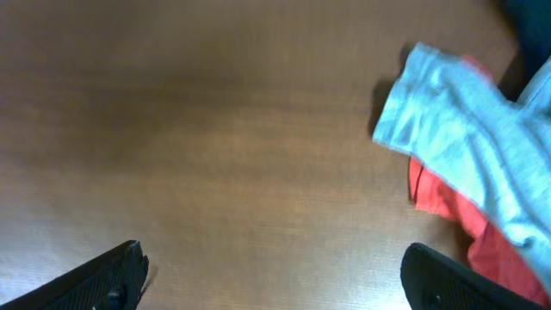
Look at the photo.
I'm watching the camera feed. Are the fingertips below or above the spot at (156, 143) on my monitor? below
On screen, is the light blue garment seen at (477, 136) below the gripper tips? no
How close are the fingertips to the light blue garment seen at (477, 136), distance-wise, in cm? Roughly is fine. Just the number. 21
